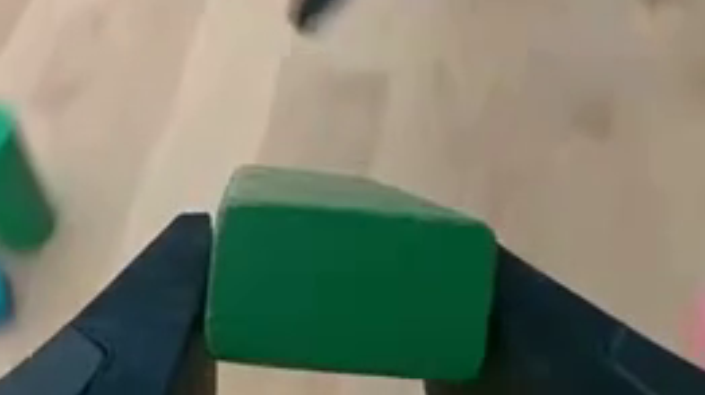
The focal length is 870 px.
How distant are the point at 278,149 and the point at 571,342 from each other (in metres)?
0.301

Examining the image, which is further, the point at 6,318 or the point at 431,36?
the point at 431,36

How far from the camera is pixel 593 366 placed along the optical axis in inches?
2.83

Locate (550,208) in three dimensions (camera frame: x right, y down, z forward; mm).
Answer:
(75, 3, 353)

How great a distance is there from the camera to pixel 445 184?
360 millimetres

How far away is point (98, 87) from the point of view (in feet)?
1.287

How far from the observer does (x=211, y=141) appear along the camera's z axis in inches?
14.68

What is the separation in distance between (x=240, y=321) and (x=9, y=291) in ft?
0.912

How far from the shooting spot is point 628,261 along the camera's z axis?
34.0 cm

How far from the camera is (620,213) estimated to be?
0.351 metres

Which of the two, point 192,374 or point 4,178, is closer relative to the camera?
point 192,374

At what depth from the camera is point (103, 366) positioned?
6.8 cm

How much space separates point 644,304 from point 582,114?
0.089m

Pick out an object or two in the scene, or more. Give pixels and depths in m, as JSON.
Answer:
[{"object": "green bar", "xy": [353, 272], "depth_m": 0.075}]

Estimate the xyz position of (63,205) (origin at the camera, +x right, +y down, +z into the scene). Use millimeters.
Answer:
(-121, 4, 355)

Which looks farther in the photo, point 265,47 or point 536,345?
point 265,47

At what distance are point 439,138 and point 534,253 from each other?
0.209 ft

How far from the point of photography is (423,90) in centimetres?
38.9
